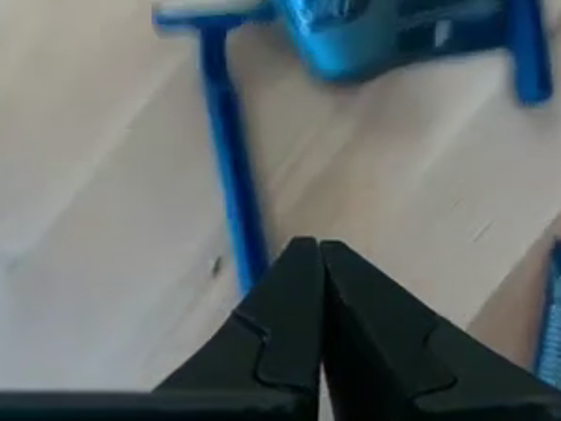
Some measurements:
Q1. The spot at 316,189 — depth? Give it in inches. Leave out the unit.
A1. 8.4

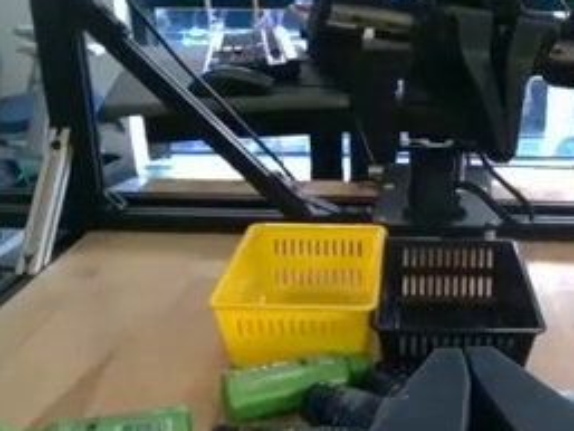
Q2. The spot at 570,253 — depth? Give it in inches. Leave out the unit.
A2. 26.5

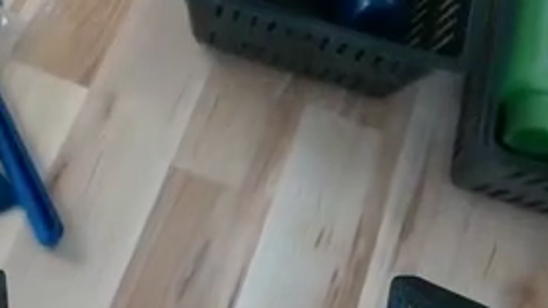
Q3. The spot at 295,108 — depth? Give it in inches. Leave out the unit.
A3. 11.1

